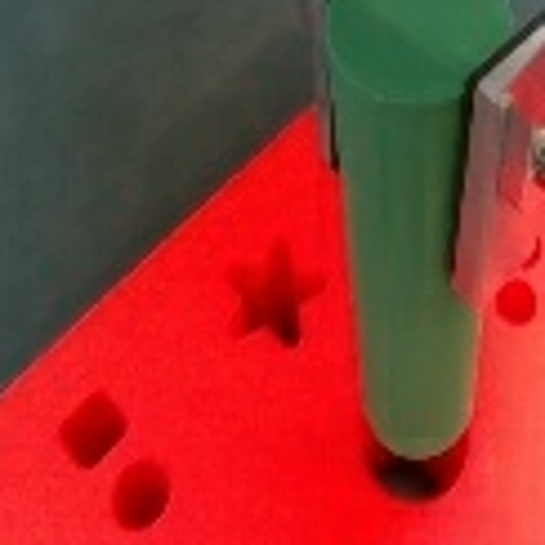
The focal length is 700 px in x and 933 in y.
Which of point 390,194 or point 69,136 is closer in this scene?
point 390,194

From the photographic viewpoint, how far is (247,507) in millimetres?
218

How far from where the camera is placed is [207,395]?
0.781ft

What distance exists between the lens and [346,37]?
0.123 metres

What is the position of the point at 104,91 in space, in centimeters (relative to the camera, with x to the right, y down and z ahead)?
(-6.8, -5.6, 30.7)

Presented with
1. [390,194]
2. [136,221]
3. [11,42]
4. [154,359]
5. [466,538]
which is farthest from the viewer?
[136,221]

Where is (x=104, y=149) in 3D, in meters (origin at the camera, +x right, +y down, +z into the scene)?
(-0.069, -0.038, 0.308)

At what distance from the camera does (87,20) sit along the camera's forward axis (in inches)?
11.94

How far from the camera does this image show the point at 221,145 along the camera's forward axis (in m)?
0.330

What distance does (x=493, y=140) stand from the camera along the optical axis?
0.107 metres

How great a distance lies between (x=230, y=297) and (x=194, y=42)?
0.108 m

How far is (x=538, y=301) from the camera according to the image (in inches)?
9.58

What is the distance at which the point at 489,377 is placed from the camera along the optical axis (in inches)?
9.11

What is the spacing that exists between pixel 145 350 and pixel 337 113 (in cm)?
13.8

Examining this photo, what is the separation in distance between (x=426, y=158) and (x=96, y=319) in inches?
6.51

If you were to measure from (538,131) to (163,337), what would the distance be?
0.172 metres

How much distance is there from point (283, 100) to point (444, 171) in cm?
22.9

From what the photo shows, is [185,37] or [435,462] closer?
[435,462]

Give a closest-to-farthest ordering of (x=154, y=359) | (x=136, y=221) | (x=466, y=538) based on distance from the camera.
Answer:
(x=466, y=538)
(x=154, y=359)
(x=136, y=221)

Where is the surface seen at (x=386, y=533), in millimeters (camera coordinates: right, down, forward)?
(35, 60, 210)

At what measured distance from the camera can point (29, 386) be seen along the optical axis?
0.246 m

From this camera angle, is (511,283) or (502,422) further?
(511,283)

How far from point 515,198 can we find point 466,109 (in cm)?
1.5
